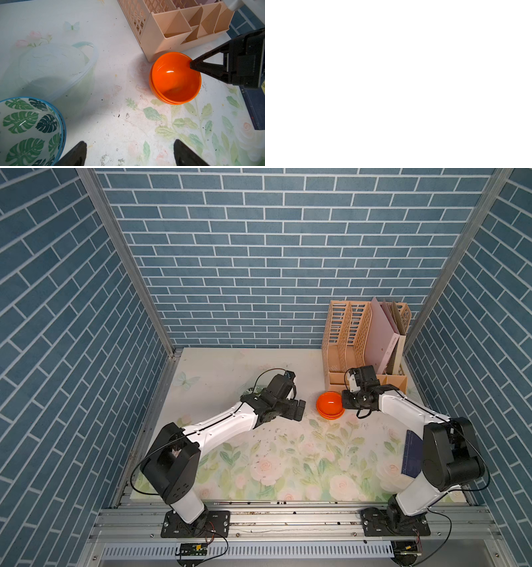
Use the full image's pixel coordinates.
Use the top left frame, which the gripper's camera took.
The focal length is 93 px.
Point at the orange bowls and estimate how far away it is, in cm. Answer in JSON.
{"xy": [174, 80], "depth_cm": 25.0}
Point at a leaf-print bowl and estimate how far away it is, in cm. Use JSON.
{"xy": [28, 129], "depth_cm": 17.3}
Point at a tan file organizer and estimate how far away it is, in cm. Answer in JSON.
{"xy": [172, 28], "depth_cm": 24.2}
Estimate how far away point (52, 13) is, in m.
0.268
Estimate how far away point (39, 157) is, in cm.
16.4
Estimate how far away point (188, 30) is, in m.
0.213
